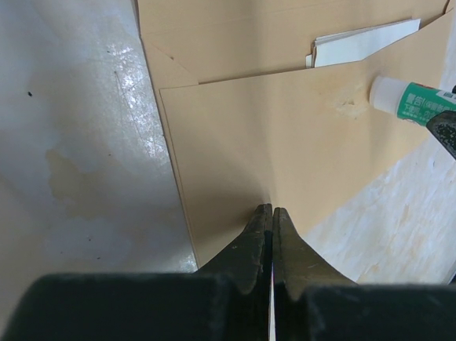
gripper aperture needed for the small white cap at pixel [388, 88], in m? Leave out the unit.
0.017

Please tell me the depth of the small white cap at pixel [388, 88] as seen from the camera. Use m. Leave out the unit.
0.179

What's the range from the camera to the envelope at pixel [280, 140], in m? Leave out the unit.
0.147

